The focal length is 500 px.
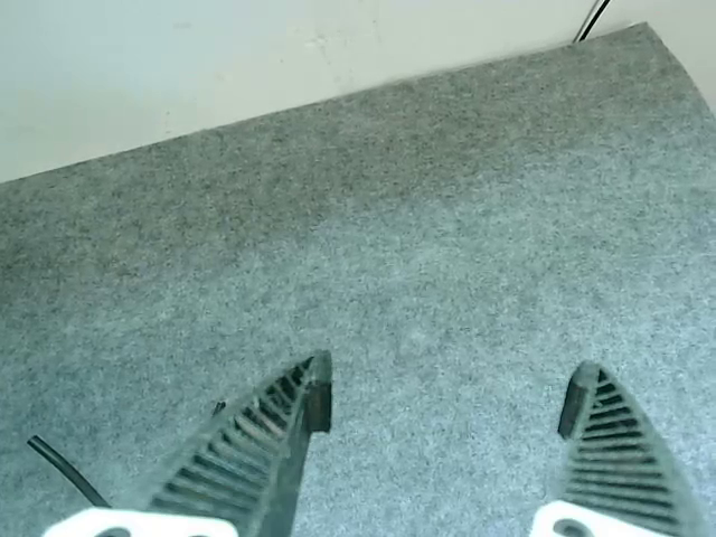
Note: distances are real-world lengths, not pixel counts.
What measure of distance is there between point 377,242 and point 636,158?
0.211 metres

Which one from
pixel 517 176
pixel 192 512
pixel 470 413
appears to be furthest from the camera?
pixel 517 176

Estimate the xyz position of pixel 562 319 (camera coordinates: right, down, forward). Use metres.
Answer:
(0.122, 0.033, 0.329)

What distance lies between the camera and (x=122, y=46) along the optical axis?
30.8 centimetres

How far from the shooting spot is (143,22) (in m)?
0.300

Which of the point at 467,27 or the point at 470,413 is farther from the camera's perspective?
the point at 467,27

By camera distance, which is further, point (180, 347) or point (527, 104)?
point (527, 104)

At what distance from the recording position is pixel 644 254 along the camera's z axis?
1.150ft

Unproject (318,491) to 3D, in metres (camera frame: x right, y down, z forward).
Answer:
(-0.031, 0.123, 0.280)

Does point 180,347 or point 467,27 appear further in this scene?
point 467,27

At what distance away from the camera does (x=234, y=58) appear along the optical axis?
13.46 inches

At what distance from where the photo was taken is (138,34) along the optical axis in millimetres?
304

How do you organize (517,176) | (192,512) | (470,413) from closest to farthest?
(192,512), (470,413), (517,176)

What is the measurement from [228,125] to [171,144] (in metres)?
0.044

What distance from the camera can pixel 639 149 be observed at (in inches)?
15.32

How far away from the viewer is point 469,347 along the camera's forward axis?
0.319 meters

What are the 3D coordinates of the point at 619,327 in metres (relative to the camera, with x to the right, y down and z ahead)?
(0.159, 0.038, 0.328)

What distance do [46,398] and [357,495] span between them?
0.189m

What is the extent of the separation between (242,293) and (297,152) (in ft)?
0.385

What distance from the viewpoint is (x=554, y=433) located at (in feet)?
0.980

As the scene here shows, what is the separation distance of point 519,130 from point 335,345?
221 millimetres

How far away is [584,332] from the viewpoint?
0.325 metres

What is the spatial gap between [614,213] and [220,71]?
294 millimetres
